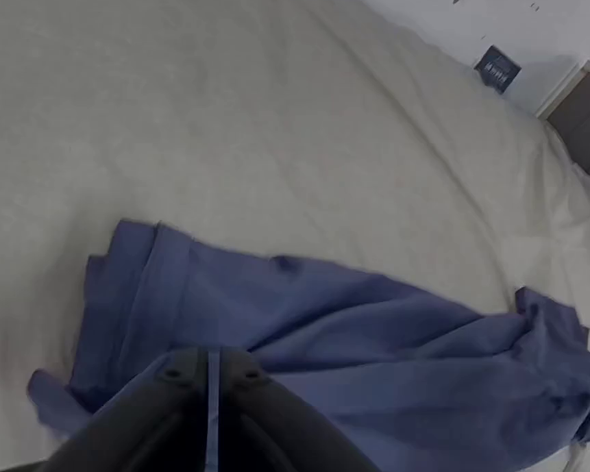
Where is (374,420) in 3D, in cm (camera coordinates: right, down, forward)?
(6.0, 12.9, 25.6)

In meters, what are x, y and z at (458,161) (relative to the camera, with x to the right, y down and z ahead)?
(0.261, -0.110, 0.580)

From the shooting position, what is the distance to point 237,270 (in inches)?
10.13

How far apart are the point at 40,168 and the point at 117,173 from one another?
57 mm

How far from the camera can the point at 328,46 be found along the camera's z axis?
58.5 cm

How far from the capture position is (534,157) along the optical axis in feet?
2.867

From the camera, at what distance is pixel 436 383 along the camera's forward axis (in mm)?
291

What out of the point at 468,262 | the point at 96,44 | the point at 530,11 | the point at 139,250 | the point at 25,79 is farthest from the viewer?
the point at 530,11

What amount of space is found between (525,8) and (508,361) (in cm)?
128.1

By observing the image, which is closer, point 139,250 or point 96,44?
point 139,250

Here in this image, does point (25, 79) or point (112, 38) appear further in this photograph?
point (112, 38)

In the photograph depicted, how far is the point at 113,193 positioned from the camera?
247 millimetres

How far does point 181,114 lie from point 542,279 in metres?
0.560

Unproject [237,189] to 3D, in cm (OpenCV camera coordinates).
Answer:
(-4.6, -3.8, 31.0)

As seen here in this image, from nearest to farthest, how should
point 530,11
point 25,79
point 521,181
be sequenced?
point 25,79 → point 521,181 → point 530,11

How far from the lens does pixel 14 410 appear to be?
0.493ft

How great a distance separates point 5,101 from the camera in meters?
0.232

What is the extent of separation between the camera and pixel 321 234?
0.334 meters

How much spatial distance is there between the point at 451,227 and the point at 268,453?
1.444 ft

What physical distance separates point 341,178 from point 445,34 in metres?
1.082

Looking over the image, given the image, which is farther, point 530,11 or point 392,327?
point 530,11

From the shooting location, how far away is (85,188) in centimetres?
23.7

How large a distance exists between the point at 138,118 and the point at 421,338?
30.1 cm
